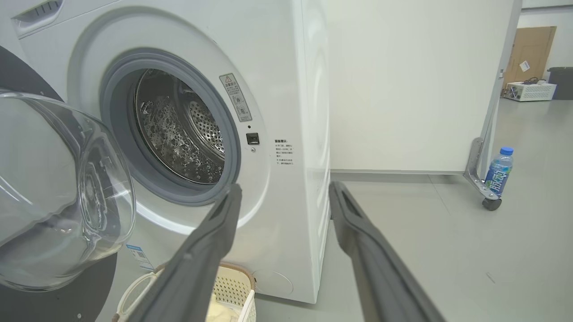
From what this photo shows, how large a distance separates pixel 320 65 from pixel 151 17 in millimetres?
326

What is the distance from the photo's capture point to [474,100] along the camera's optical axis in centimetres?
81.7

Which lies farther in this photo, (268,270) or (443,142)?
(443,142)

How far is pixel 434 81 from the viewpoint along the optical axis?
817 mm

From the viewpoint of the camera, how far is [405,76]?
830 millimetres

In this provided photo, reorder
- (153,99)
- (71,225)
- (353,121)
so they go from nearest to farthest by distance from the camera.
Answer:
(71,225)
(153,99)
(353,121)

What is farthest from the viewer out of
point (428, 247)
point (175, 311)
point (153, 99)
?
point (428, 247)

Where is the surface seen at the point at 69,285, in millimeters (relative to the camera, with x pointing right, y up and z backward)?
(-322, -190, -316)

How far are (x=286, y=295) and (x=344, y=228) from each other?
1.882 feet

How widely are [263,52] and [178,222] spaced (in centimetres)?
46.8

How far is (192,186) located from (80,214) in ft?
0.801

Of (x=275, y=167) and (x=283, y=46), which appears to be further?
(x=275, y=167)

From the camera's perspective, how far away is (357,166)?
1031 millimetres

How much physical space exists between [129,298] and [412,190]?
3.449 ft

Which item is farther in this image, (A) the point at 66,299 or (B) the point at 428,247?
(B) the point at 428,247

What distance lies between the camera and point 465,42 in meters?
0.746

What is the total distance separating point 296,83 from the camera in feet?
1.053

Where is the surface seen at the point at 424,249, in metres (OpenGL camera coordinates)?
(0.443, -0.288, -0.698)

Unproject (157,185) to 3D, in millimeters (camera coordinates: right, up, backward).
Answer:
(-306, -63, -534)

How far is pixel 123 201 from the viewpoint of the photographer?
0.382 m

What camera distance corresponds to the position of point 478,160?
0.901m

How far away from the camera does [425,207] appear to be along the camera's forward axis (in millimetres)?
871

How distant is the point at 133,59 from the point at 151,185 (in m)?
0.285
